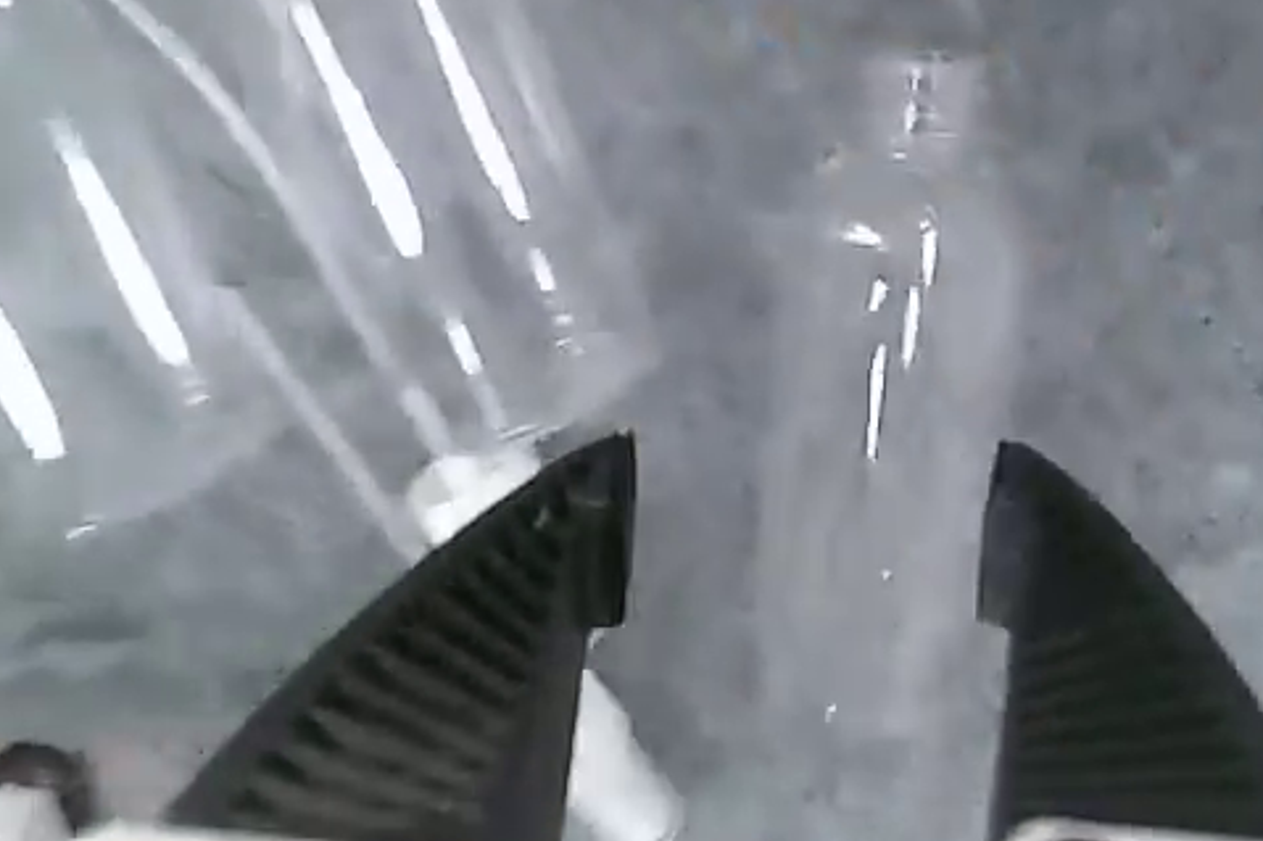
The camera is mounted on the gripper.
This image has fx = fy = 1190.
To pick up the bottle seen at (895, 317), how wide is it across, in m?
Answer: approx. 0.044 meters
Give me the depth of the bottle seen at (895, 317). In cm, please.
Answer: approx. 22.3 centimeters
